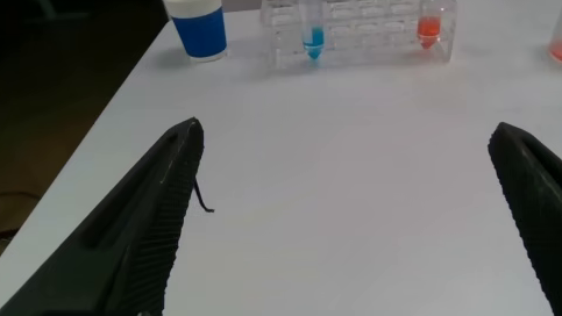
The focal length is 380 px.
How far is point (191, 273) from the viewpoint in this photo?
0.291m

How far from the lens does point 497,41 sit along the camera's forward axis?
0.489 meters

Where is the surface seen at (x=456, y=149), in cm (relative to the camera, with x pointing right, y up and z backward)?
(16.8, 0.8, -34.6)

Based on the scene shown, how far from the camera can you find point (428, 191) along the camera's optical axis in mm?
315

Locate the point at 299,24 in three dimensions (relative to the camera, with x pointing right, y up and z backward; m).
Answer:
(0.024, 0.166, -0.464)

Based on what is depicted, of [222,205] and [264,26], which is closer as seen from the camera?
[222,205]

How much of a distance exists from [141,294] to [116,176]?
1.098ft

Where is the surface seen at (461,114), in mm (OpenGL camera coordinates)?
(192, 46, -383)

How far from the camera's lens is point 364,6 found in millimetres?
481

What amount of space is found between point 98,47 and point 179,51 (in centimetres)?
244.4

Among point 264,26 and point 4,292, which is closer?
point 4,292

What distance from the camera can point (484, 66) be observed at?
1.462 ft

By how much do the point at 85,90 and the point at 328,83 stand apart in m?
2.150

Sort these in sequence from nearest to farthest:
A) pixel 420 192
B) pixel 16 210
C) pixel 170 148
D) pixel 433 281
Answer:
pixel 170 148
pixel 433 281
pixel 420 192
pixel 16 210

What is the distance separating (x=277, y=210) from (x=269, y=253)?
0.136 feet

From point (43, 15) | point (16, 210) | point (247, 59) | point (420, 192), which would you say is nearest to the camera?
point (420, 192)

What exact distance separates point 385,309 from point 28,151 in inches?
79.89

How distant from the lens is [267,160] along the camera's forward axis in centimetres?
37.1

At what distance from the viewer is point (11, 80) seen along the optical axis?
2.448 metres

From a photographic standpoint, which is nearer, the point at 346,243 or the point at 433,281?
the point at 433,281

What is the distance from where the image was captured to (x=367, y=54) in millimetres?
477

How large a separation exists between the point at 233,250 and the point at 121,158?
0.589 feet

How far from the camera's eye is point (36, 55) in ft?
8.858
